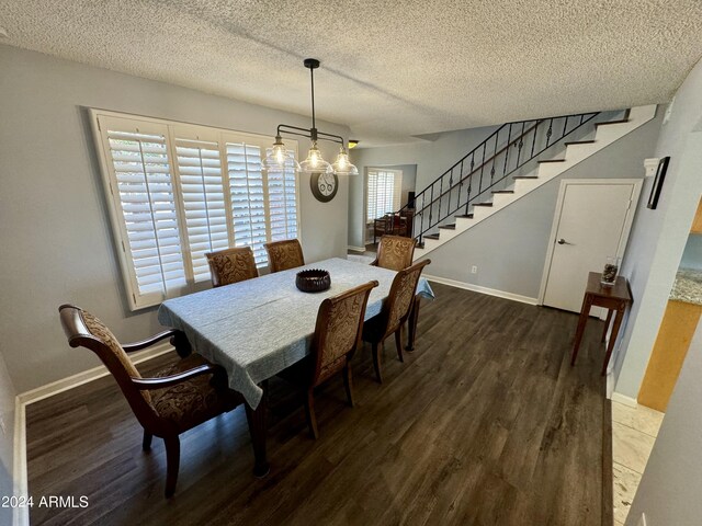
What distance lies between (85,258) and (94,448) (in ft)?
4.59

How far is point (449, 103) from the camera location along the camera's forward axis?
117 inches

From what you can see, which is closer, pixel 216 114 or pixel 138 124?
pixel 138 124

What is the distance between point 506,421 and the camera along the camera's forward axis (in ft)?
6.63

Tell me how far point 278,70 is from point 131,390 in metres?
2.30

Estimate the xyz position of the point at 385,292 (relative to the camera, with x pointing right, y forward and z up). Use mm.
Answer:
(292, 2379, -246)

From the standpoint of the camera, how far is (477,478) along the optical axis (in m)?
1.62

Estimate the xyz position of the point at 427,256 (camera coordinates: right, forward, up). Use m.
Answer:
(1.39, 5.13, 0.11)

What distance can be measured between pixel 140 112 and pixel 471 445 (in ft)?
11.7

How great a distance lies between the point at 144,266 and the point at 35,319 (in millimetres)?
759

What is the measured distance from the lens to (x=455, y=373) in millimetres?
2535

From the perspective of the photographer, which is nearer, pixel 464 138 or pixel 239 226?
pixel 239 226

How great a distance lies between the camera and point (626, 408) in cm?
214

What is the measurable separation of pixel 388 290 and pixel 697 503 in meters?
1.80

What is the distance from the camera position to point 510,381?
2.42 metres

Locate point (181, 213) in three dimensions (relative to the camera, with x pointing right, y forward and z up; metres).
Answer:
(-1.60, 2.65, 0.47)

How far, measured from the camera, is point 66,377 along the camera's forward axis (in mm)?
2293

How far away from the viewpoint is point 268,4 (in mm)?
1393

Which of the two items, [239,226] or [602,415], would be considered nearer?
[602,415]

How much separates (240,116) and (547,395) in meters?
3.88

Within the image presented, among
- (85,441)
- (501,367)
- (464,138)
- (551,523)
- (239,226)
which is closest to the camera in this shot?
(551,523)

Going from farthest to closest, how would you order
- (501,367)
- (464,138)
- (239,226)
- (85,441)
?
(464,138) > (239,226) > (501,367) > (85,441)

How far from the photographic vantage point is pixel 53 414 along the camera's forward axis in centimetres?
203
